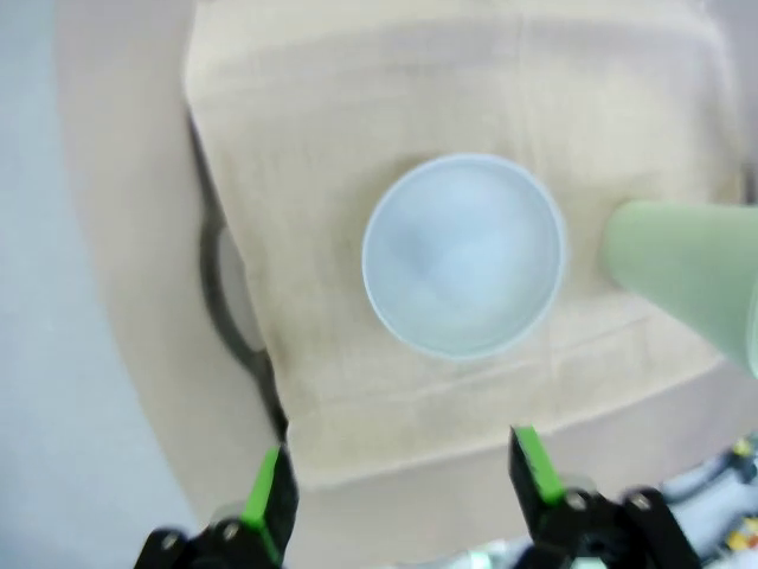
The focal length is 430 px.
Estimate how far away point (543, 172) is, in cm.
28.4
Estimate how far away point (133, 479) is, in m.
0.32
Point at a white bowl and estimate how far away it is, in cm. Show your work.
Location: (464, 254)
Edges: (463, 154), (463, 358)
Apparent size = 358 - 154 = 204 px
Physical size ≈ 13.1 cm
Depth = focal length × physical size / apparent size = 430 × 13.1 / 204 = 27.6 cm
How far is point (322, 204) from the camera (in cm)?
26.9
